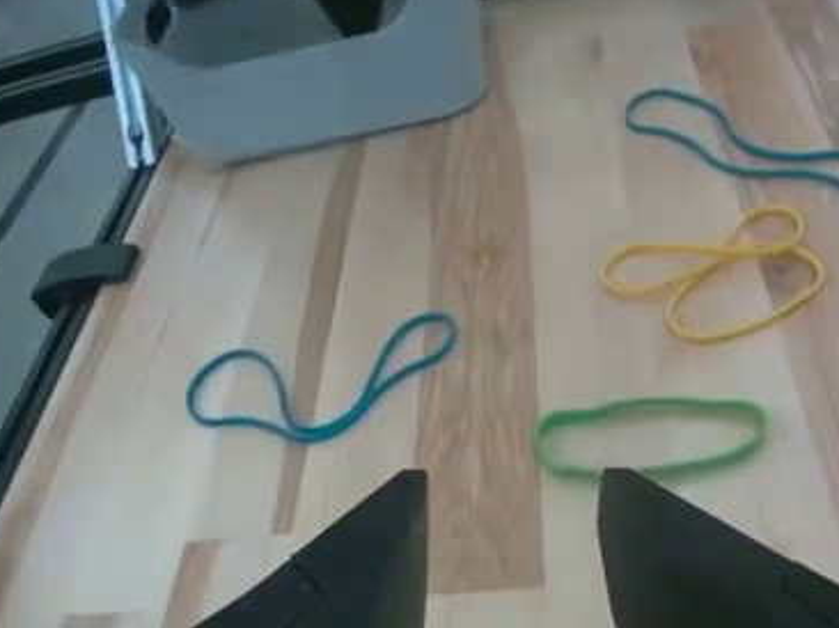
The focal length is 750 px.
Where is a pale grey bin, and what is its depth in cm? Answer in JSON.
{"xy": [267, 85], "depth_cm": 37.5}
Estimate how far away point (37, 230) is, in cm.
219.7
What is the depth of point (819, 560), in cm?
21.1
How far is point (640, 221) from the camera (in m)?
0.32
